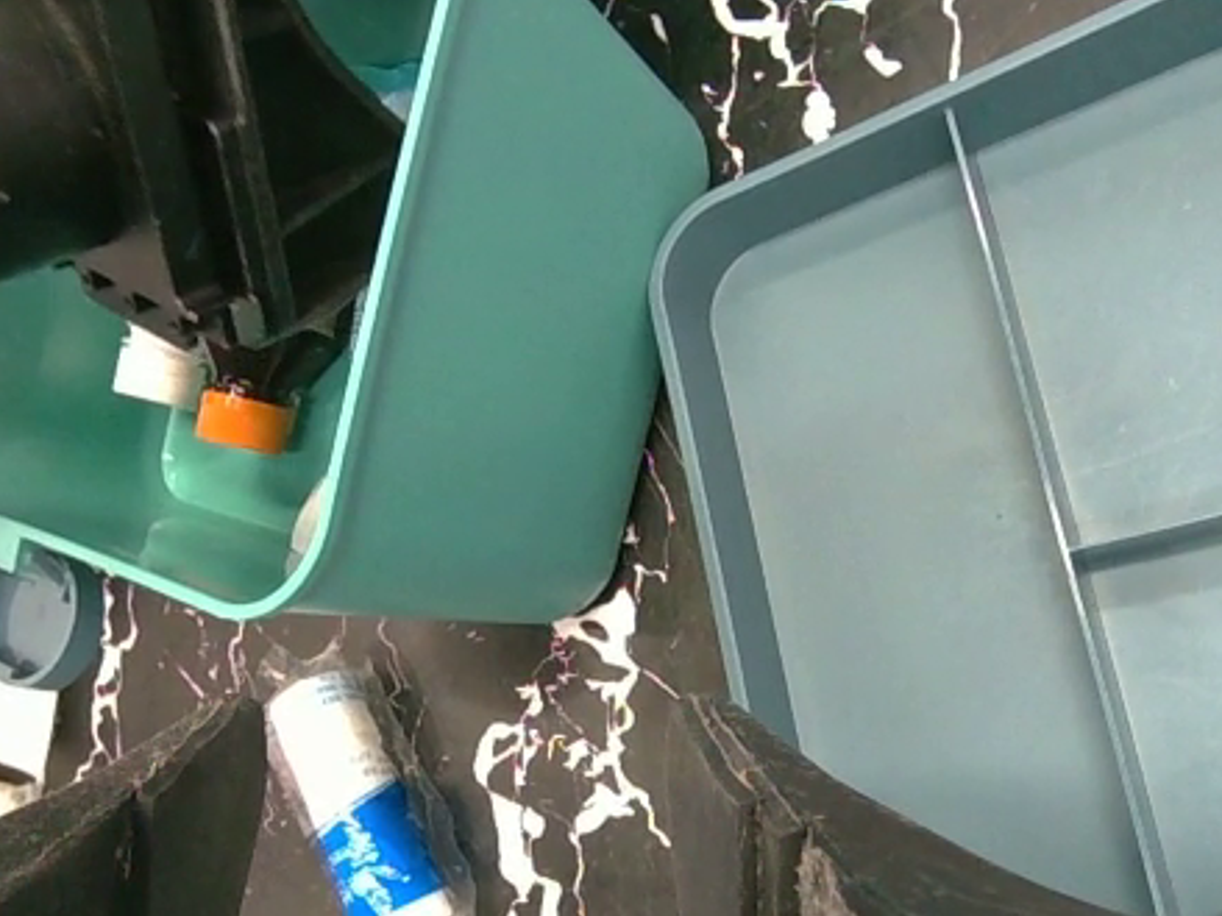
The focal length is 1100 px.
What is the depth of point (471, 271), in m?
0.22
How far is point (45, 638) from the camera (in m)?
0.42
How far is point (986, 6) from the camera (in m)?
0.26
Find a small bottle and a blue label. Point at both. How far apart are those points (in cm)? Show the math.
Small bottle: at (349, 789), depth ≈ 32.1 cm
Blue label: at (374, 847), depth ≈ 31.6 cm
Offset across the image ≈ 1.8 cm
Depth offset = 32.1 − 31.6 = 0.5 cm
Straight-line distance = √(offset across the image² + depth offset²) = √(1.8² + 0.5²) = 1.9 cm
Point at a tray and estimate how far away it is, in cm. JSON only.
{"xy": [1036, 360], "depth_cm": 25.2}
